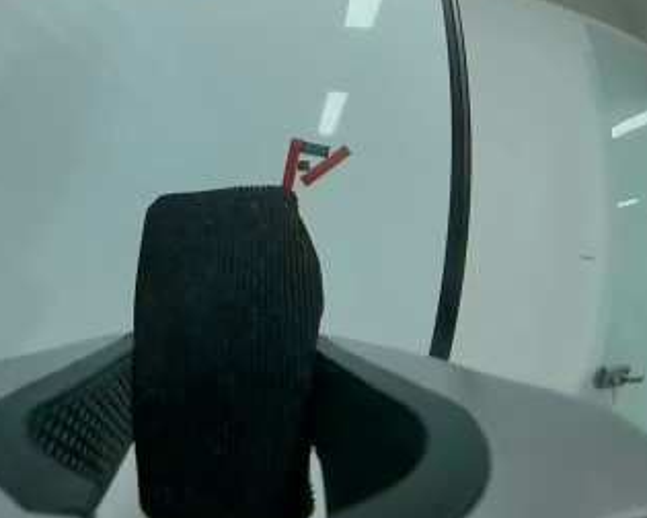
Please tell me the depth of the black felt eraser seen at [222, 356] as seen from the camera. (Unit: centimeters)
It's roughly 9.1 centimeters from the lens.
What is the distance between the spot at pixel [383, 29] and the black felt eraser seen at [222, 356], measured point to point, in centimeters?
My estimate is 34.5 centimeters.
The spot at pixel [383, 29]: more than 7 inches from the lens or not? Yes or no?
yes
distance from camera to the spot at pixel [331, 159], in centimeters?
Its depth is about 28.4 centimeters.
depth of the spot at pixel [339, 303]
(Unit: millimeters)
About 291 millimeters from the camera.
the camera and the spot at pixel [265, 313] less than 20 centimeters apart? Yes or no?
yes
